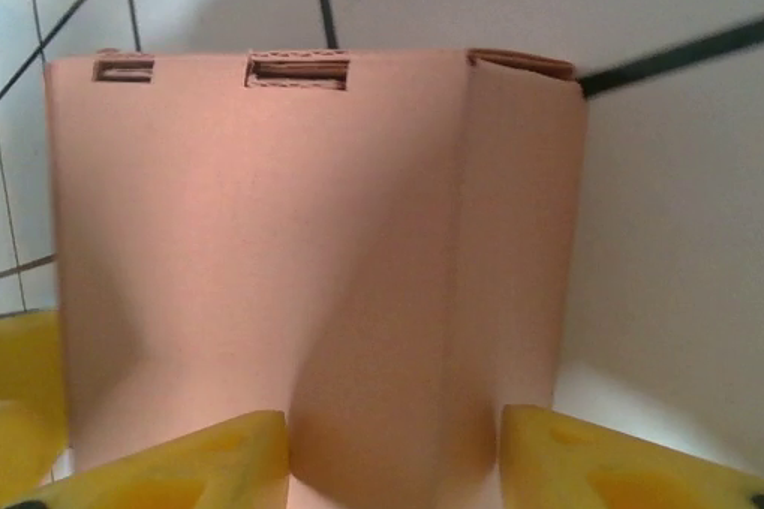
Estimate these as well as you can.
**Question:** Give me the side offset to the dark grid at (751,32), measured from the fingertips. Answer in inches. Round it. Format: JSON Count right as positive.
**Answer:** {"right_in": 2}

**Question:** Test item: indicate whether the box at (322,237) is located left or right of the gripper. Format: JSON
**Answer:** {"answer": "left"}

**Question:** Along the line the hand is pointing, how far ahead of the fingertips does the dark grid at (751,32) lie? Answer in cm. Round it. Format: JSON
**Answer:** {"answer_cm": 2}

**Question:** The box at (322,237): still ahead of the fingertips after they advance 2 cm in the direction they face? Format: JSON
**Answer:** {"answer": false}

